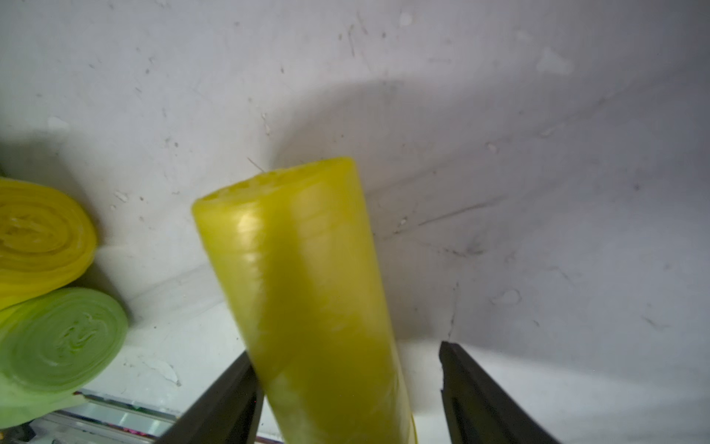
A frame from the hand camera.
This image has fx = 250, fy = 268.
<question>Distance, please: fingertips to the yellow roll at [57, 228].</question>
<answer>about 136 mm</answer>
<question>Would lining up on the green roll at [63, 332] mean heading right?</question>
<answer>no</answer>
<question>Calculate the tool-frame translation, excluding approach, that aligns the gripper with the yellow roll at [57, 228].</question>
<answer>left by 128 mm; up by 36 mm</answer>
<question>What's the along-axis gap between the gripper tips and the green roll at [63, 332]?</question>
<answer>about 17 mm</answer>
